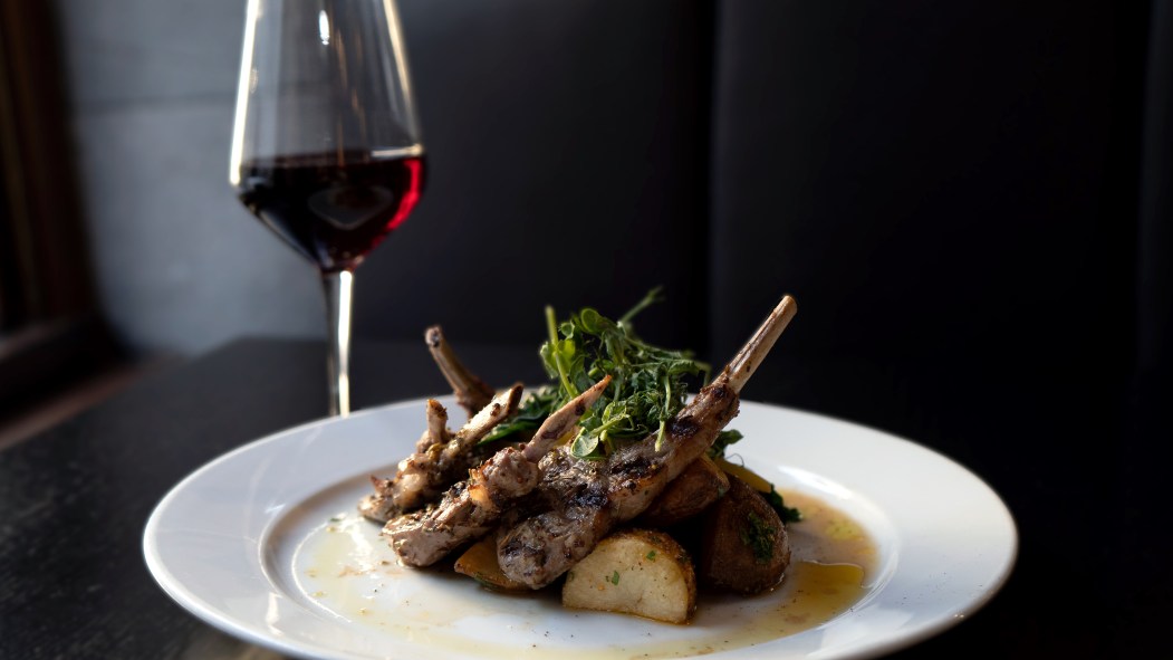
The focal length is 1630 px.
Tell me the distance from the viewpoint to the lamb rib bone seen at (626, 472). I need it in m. Approx. 0.521 metres.
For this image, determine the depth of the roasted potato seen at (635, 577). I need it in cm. Approx. 50.0 centimetres.
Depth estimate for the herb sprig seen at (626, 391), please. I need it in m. Approx. 0.553 metres.
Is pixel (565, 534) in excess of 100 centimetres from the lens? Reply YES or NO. NO.
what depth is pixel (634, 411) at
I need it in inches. Approx. 21.2 inches.
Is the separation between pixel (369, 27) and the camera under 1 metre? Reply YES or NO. YES.
